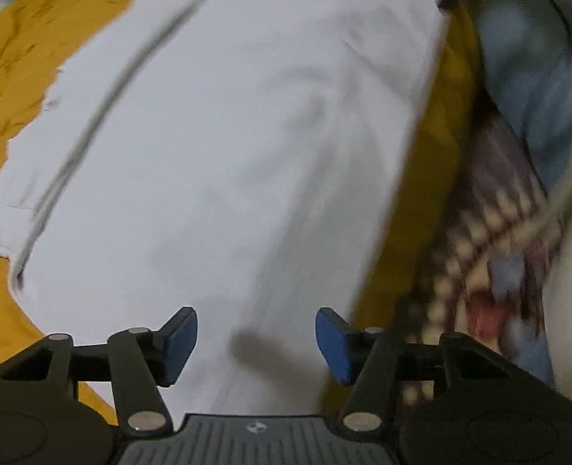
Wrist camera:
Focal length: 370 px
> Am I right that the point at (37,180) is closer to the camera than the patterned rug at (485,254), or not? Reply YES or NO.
NO.
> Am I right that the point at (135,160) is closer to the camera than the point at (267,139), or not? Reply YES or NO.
NO.
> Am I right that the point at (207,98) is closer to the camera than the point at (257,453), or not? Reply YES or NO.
NO.
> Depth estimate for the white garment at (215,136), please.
8.7 inches.
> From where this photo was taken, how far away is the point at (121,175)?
9.9 inches.
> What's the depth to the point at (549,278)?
8.5 inches.
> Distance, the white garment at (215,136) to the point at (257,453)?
7.8 inches.
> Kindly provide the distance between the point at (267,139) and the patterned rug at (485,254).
7.2 inches.
